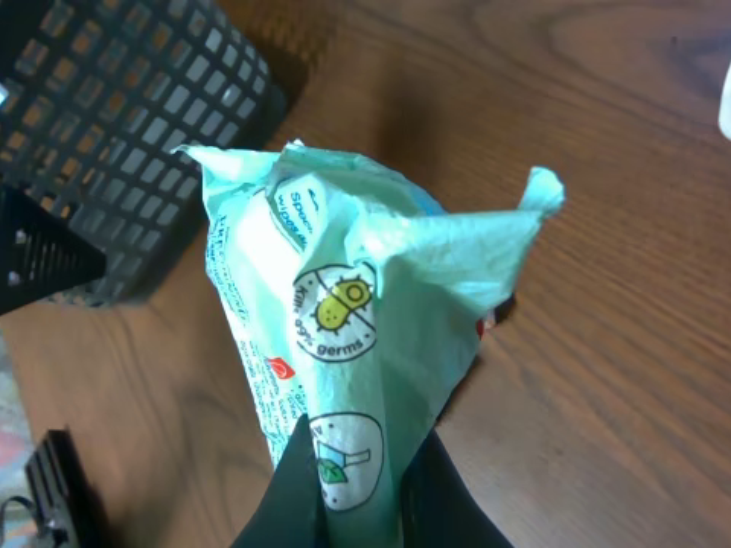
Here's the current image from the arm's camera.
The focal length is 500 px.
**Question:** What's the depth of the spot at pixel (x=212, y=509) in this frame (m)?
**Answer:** Somewhere near 0.434 m.

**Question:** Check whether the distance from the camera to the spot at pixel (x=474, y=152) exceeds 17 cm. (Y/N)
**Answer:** Y

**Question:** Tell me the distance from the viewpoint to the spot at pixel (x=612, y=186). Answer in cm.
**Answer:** About 33.4 cm from the camera.

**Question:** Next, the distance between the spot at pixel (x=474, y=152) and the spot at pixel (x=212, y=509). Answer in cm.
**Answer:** Estimated: 38.2 cm.

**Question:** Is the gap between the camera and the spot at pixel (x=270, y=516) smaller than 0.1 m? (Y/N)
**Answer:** Y

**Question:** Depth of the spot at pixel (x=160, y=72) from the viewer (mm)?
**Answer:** 435 mm, roughly.

